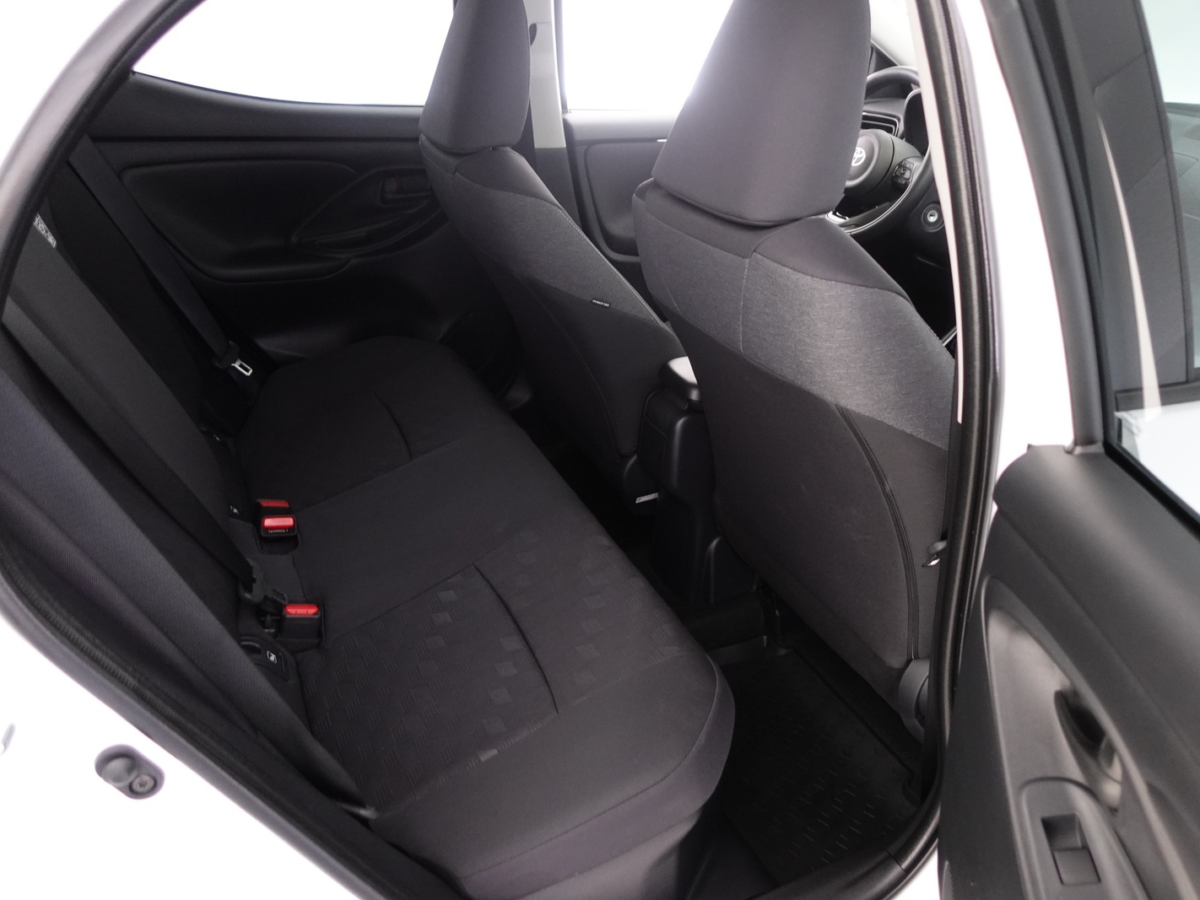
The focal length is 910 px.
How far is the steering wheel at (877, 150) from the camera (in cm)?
191.4
